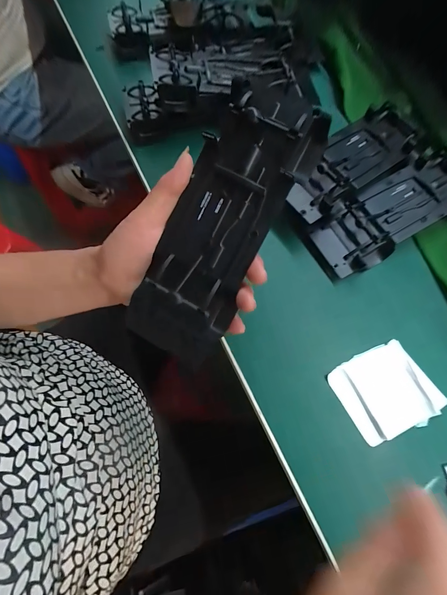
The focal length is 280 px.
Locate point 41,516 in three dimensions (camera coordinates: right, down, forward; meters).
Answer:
(-0.130, 0.156, 0.198)

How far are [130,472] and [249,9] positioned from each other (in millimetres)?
561

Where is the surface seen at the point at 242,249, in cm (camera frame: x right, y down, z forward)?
(1.3, -3.3, 19.0)

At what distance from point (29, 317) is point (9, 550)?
179 mm

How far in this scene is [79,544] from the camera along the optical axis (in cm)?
24.3

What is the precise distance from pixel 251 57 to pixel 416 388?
43.5 cm

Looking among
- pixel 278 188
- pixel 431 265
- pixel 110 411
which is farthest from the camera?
pixel 110 411

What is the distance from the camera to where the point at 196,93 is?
0.29 meters

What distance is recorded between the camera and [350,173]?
0.930 feet

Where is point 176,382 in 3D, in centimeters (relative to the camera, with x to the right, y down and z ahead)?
(-10.9, 19.9, 64.9)

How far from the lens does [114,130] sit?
658mm

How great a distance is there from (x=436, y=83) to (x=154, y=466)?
0.59 metres

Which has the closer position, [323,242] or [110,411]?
[323,242]

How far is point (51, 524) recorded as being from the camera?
204 millimetres

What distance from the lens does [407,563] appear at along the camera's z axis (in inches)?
4.81

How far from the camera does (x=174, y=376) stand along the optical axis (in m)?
0.65

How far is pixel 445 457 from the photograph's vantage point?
0.777 feet

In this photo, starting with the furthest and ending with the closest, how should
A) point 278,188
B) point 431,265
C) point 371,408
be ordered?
point 431,265 → point 371,408 → point 278,188

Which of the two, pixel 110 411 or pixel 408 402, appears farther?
pixel 110 411

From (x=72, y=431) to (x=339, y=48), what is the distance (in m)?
0.53

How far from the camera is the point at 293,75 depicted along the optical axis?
0.32 metres

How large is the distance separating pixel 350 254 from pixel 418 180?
120mm

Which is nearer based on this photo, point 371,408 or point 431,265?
point 371,408
